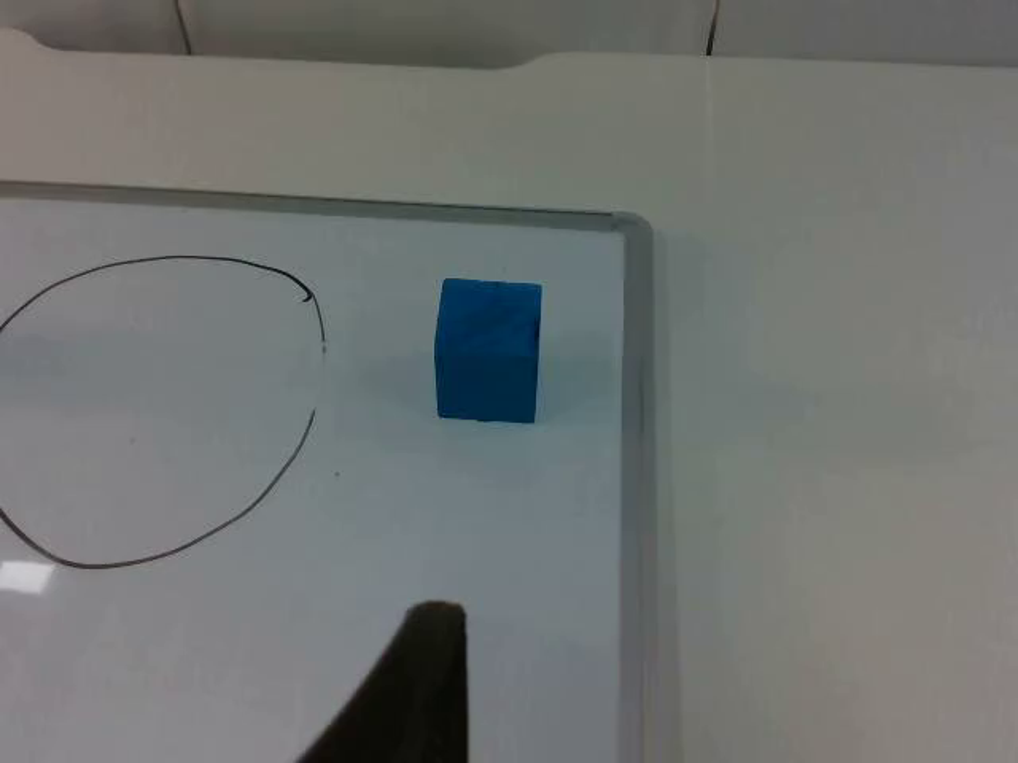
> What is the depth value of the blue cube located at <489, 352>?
Approximately 443 millimeters.
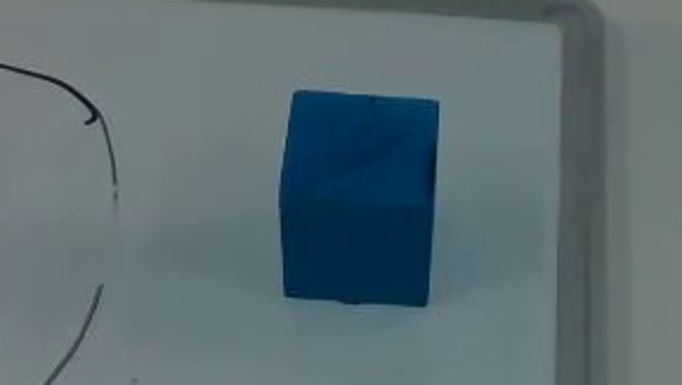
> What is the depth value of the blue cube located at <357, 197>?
Approximately 443 millimeters.
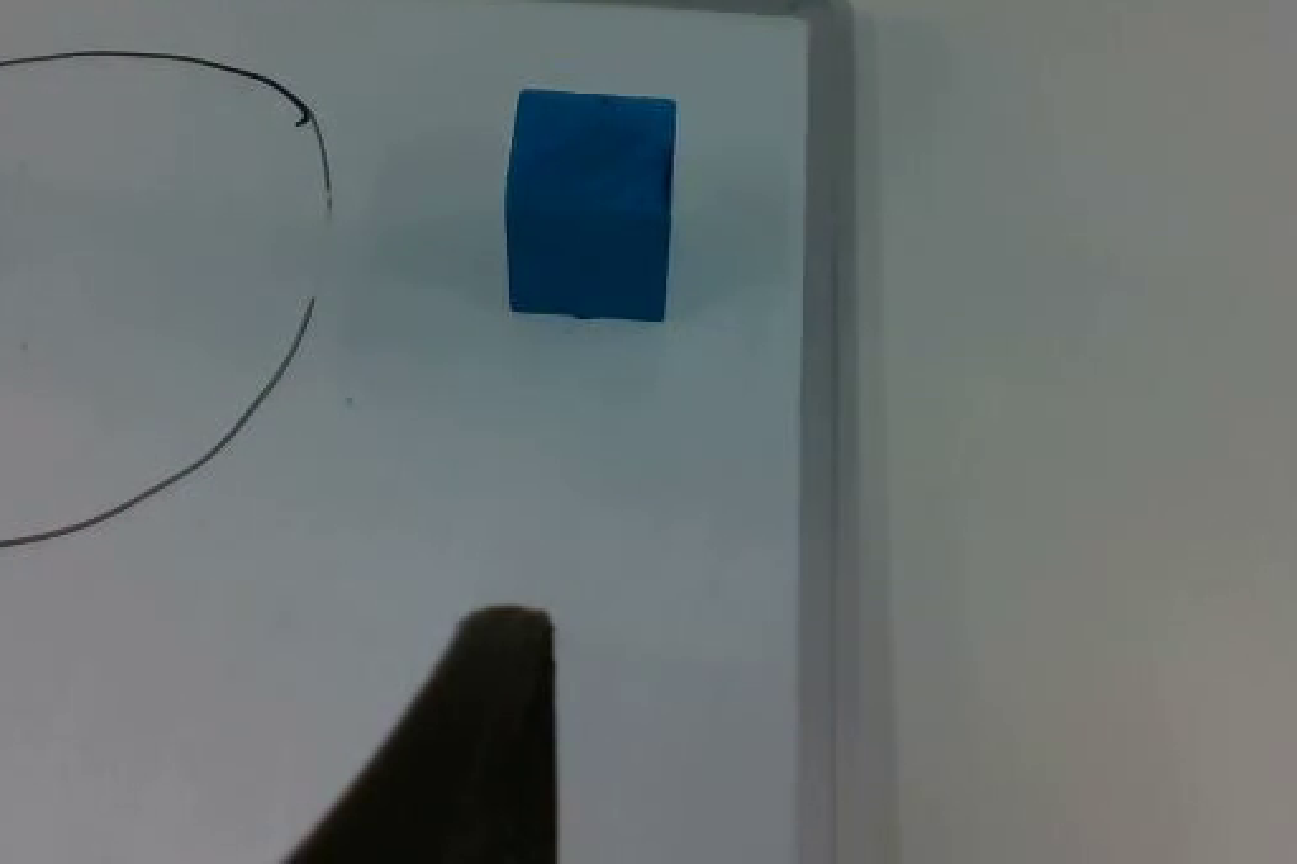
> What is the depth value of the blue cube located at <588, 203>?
Approximately 443 millimeters.
